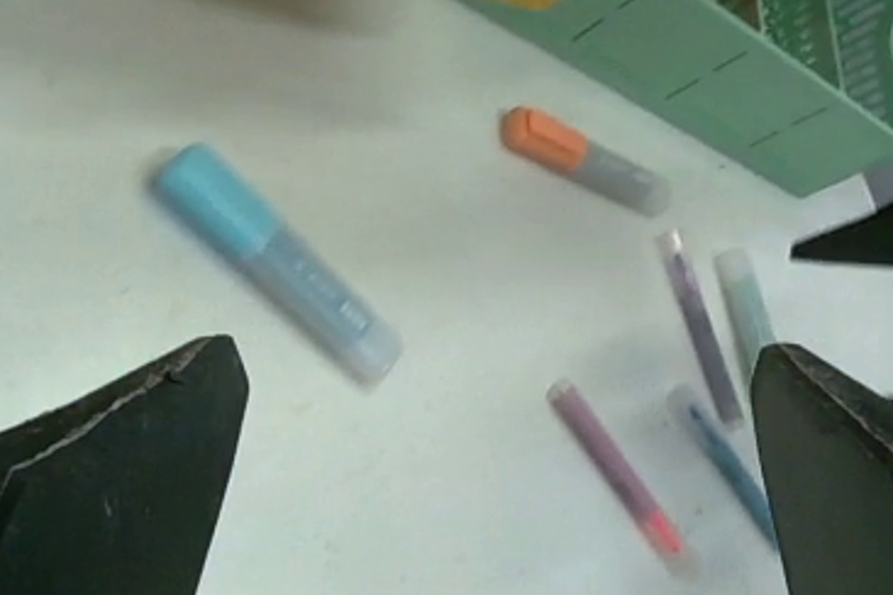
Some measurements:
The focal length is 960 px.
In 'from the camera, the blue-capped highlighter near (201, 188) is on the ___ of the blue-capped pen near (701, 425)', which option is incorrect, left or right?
Right.
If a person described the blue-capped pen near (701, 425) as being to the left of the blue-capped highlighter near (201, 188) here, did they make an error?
Yes.
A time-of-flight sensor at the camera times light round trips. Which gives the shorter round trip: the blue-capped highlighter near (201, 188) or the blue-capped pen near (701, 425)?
The blue-capped highlighter.
